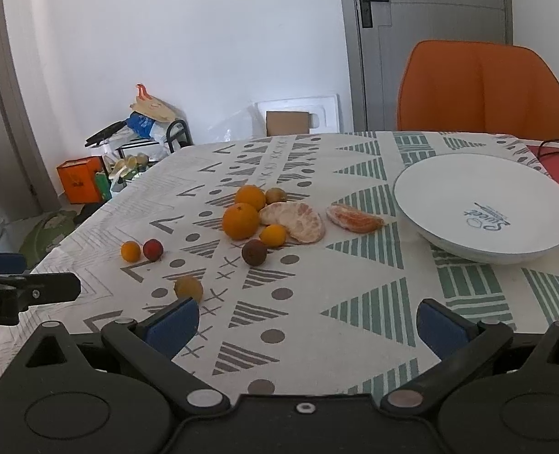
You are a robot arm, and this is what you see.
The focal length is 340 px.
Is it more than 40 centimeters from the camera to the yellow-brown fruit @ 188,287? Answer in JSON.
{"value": false}

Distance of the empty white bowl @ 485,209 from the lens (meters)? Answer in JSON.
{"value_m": 0.337}

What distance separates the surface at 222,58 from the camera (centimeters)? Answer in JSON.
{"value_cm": 172.5}

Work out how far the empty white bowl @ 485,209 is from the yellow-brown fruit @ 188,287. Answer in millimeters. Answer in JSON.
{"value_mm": 327}

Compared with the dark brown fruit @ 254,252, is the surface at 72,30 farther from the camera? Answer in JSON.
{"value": true}

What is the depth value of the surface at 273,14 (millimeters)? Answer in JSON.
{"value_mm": 1528}

